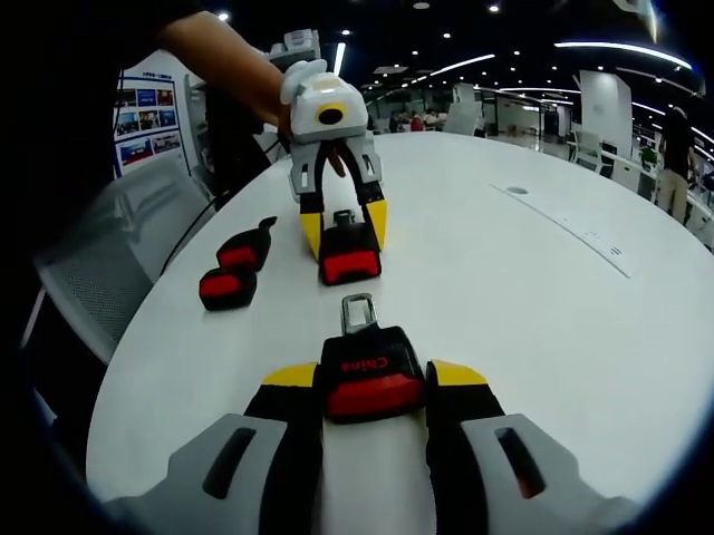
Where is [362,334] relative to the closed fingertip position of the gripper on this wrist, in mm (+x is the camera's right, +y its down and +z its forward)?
(-5, -22, 0)

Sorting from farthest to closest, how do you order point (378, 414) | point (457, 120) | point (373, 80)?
point (373, 80)
point (457, 120)
point (378, 414)

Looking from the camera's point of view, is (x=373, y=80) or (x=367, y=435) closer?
(x=367, y=435)

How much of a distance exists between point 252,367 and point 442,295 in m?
0.148

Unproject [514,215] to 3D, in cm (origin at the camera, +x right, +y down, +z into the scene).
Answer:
(20.9, -6.5, 27.7)

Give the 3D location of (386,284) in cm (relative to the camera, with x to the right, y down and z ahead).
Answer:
(1.8, 1.8, 19.4)

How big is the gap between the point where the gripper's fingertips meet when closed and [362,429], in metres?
0.036

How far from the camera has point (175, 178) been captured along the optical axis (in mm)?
381

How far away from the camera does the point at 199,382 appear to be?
122 millimetres

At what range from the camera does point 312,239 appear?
22.0 cm

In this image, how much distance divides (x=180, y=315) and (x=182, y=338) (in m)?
0.039

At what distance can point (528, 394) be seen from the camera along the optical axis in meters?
0.094

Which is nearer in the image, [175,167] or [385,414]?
[385,414]

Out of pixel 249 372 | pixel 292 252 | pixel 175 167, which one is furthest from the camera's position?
pixel 175 167

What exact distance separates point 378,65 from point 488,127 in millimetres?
3338

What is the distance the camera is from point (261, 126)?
42.82 inches

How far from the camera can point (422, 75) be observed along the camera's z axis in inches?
191.67

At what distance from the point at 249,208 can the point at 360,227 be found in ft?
1.107

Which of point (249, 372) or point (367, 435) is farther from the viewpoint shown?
point (249, 372)

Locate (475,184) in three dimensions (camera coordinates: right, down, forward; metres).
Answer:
(0.211, -0.148, 0.396)

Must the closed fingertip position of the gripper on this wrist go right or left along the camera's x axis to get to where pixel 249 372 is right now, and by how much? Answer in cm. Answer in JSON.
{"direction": "left", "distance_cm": 8.1}

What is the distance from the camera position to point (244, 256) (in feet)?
0.713

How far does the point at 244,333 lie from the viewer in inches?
6.39

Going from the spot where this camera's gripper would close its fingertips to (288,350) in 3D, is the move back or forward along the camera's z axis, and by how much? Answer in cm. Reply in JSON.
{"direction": "forward", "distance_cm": 2.2}

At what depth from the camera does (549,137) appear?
390.0 cm

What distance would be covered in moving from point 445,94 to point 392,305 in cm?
707.0

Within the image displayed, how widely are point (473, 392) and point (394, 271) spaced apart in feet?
0.469
